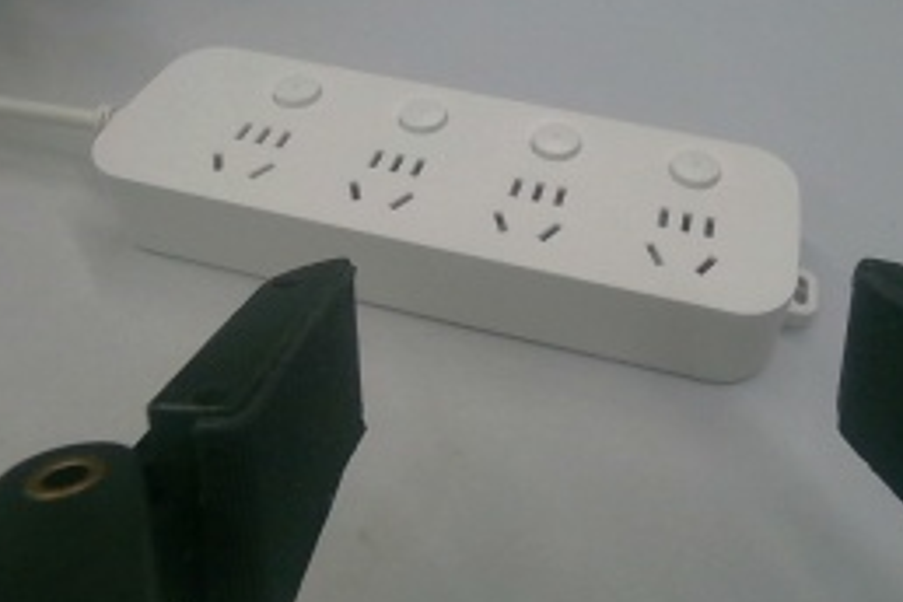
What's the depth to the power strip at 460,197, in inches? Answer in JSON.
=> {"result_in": 8.3}
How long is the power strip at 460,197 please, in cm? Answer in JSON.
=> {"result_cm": 21.6}
